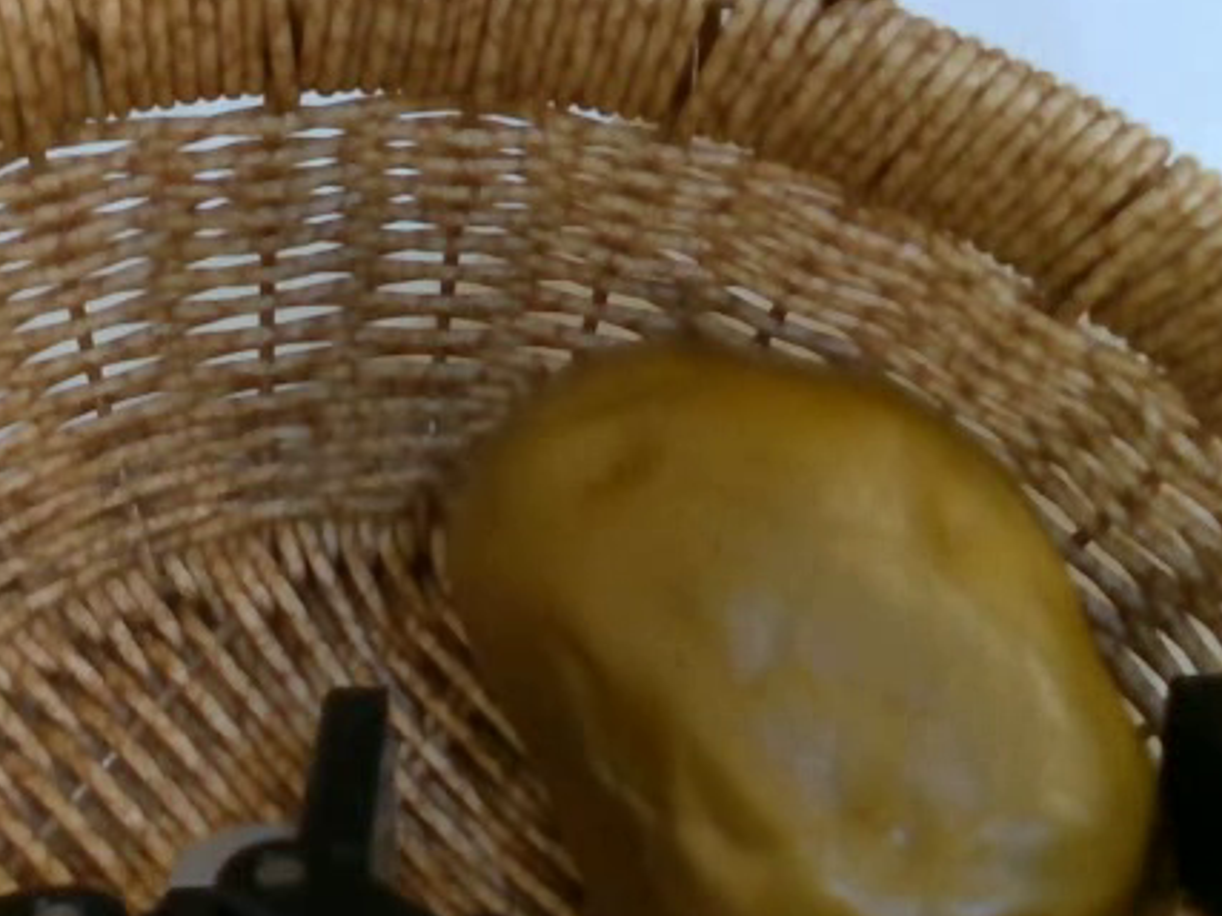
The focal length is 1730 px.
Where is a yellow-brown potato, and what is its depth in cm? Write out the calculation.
Pixel: (779, 631)
Edges: (557, 806), (1068, 583)
Span in the image = √((1068 − 557)² + (806 − 583)²) = 558 px
Real span ≈ 6.1 cm
Distance = focal length × real span / span in the image = 1730 × 6.1 / 558 = 18.9 cm
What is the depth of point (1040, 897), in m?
0.169
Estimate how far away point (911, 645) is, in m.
0.176
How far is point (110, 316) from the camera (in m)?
0.216
